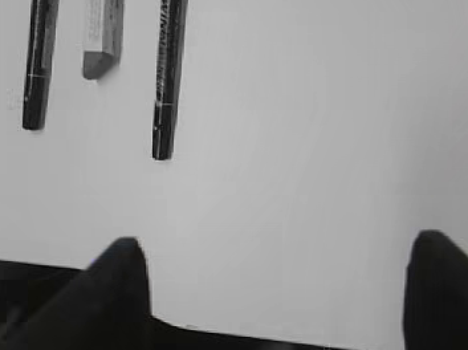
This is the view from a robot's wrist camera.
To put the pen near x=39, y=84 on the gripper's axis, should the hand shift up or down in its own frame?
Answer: down
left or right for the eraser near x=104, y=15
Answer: left
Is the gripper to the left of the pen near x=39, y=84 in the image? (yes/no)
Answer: no
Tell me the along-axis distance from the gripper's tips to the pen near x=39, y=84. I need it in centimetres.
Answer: 21.7 cm
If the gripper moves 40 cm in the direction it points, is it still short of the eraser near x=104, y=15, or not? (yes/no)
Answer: no
